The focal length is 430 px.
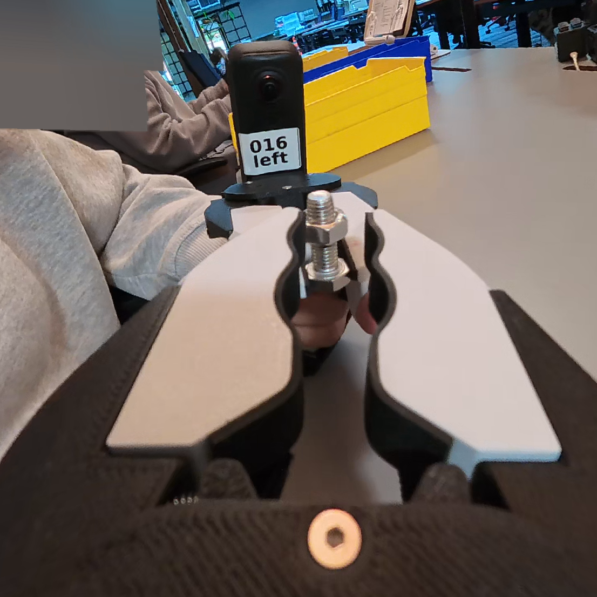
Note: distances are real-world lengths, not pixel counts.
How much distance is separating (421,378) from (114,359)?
5.4 cm

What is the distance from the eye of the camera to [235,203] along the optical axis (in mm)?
243

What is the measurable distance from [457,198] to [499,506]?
40.1 centimetres

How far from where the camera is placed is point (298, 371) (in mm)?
79

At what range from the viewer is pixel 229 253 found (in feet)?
0.349

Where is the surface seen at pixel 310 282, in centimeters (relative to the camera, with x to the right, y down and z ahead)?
(0.5, -0.7, 16.1)

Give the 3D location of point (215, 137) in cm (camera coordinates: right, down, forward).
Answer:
(-21.4, -42.7, 111.0)

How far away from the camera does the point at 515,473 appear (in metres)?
0.063

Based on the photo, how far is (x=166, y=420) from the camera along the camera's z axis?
0.073 metres

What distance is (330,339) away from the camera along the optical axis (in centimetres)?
26.5

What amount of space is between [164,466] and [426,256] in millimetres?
70

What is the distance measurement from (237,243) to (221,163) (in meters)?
1.048

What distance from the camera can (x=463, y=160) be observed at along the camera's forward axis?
0.488 m

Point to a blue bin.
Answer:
(379, 50)

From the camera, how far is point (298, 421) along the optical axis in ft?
0.266
